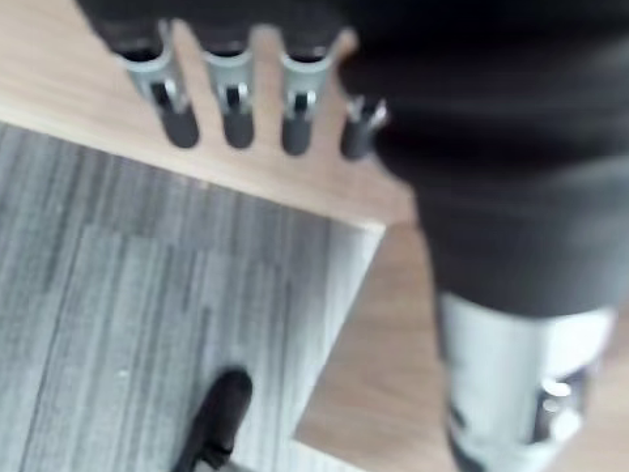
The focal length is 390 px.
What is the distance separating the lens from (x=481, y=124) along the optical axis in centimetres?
4.2

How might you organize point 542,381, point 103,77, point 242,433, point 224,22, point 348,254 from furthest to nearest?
point 348,254 > point 242,433 > point 103,77 > point 542,381 > point 224,22

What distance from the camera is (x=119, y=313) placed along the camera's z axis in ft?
1.755

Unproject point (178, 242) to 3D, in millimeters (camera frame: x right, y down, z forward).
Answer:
(-212, 9, 602)

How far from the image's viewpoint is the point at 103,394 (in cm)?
50.6

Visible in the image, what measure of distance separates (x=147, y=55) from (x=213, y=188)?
0.587m

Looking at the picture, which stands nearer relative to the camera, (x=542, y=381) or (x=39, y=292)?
(x=542, y=381)

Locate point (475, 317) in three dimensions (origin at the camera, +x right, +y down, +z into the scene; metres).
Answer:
(0.032, 0.016, 0.083)

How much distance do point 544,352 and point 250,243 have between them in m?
0.610

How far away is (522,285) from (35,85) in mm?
598

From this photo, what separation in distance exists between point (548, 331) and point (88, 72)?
613 mm

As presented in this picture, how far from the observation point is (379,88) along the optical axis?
0.048m

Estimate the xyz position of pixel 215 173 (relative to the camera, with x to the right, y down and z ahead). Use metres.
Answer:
(-0.163, -0.103, 0.631)

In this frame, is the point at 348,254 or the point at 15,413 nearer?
the point at 15,413

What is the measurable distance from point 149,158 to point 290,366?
404 millimetres

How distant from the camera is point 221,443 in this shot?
55.0cm

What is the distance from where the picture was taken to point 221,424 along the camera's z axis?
553 mm

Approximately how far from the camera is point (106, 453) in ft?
1.620

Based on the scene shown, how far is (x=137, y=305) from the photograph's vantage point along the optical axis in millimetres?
550

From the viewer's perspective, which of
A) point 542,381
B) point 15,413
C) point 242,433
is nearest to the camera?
point 542,381

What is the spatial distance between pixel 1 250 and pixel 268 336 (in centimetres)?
38.9

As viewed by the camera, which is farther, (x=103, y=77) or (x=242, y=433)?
(x=242, y=433)

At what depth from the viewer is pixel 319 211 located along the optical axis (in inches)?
29.88
